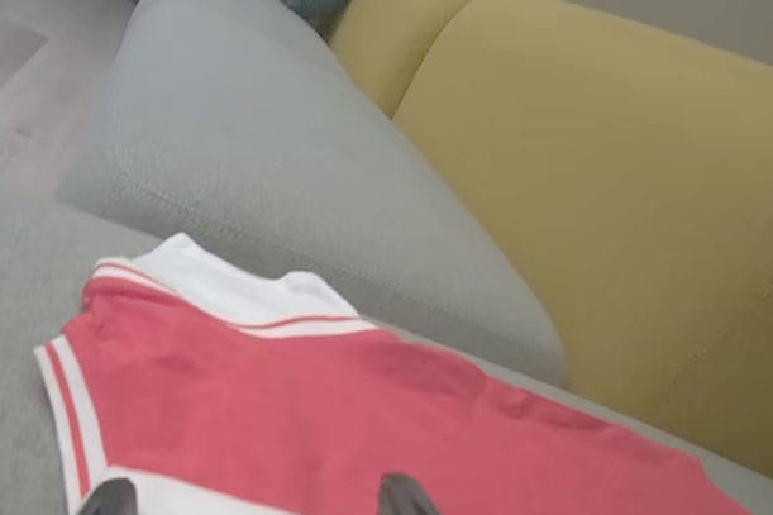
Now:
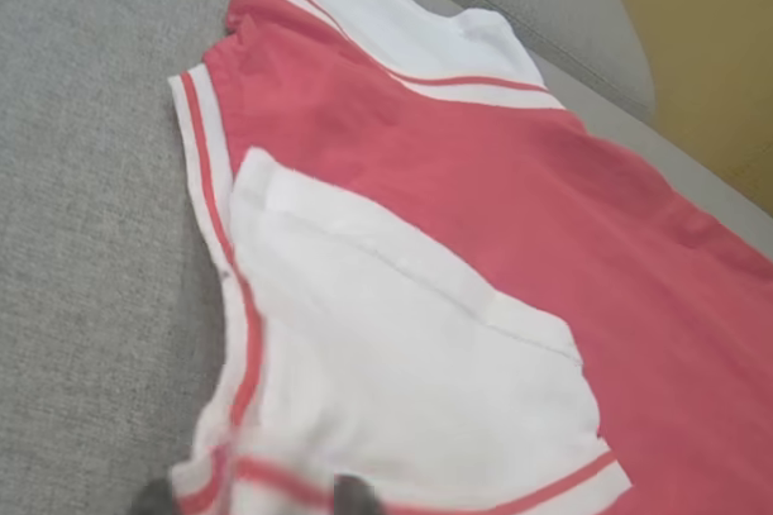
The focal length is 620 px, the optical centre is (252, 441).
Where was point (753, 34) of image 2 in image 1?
[635, 283]
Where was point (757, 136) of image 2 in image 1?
[664, 369]
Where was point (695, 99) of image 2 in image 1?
[598, 340]
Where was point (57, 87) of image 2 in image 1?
out of view
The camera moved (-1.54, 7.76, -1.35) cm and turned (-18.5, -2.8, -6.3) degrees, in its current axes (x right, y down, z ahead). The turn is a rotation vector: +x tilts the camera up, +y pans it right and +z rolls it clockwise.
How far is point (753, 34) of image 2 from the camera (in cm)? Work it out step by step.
Match in image 1: (635, 283)
Lens distortion: too large to triangulate
Depth ≈ 59.3 cm
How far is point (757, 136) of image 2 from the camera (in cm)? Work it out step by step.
Match in image 1: (664, 369)
Lens distortion: too large to triangulate
Depth ≈ 58.3 cm
